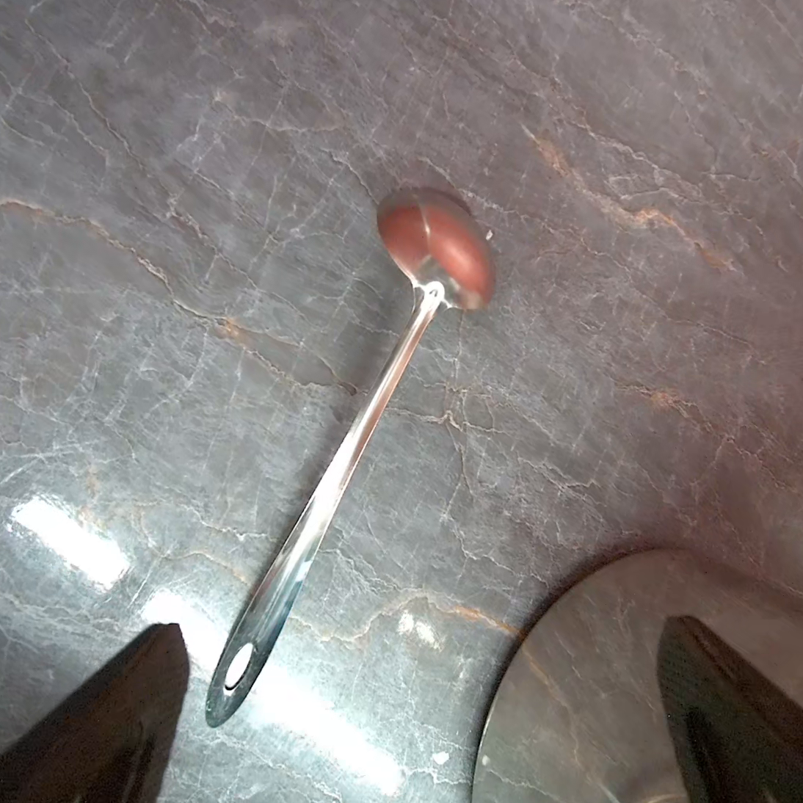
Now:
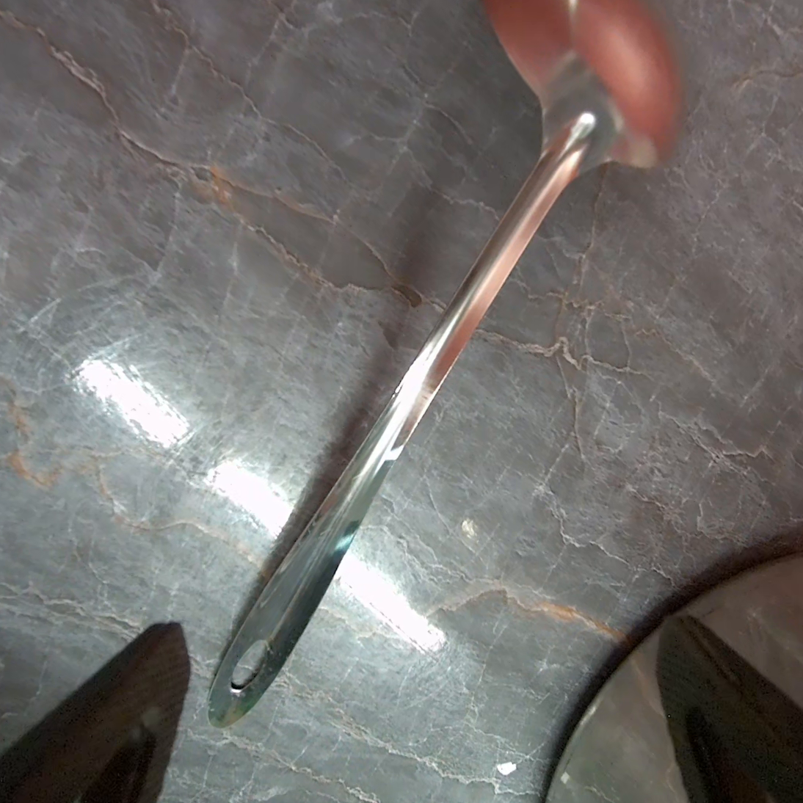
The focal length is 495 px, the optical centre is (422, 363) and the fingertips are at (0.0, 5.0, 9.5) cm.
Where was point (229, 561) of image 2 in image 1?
[227, 582]
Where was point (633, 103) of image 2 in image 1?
[464, 278]
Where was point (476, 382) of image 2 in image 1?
[395, 443]
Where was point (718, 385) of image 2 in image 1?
[554, 438]
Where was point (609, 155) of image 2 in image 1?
[455, 306]
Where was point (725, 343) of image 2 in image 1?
[554, 410]
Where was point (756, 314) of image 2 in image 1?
[570, 390]
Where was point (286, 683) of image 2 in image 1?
[265, 684]
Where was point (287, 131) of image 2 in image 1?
[272, 296]
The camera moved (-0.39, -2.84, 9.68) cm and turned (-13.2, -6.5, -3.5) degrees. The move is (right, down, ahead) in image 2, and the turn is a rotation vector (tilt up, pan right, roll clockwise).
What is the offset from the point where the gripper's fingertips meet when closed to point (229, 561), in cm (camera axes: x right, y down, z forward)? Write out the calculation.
Match in image 1: (227, 582)
Lens distortion: small
With the camera's turn undone = (227, 582) rotated by (13.2, 6.5, 3.5) degrees = (292, 442)
Parallax in y = 442 - 561 = -119 px
Pixels from centre = 442 - 363 = 79 px
Depth = (focal length * move down - pixels from centre * move ahead) / parallax = (495 * (-2.84) - 79 * 9.68) / (-119) = (-1405.8 - 764.72) / (-119) = -2170.52 / (-119) = 18.2 cm
Right of the camera: about -7.1 cm
Down from the camera: about 6.9 cm
Offset = (right, down, depth) - fingertips = (-7.1, 6.9, 18.2) - (0.0, 5.0, 9.5) = (-7.1, 1.9, 8.7) cm
Between the fingers? no
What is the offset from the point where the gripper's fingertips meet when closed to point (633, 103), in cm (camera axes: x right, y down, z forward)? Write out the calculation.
Match in image 1: (464, 278)
Lens distortion: small
With the camera's turn undone = (464, 278) rotated by (13.2, 6.5, 3.5) degrees = (536, 156)
Parallax in x = 536 - 633 = -97 px
Pixels from centre = 536 - 422 = 114 px
Depth = (focal length * move right - pixels from centre * move ahead) / parallax = (495 * (-0.39) - 114 * 9.68) / (-97) = (-193.05 - 1103.52) / (-97) = -1296.57 / (-97) = 13.4 cm
Right of the camera: about 5.7 cm
Down from the camera: about -6.5 cm
Offset = (right, down, depth) - fingertips = (5.7, -6.5, 13.4) - (0.0, 5.0, 9.5) = (5.7, -11.5, 3.9) cm
Between the fingers? no
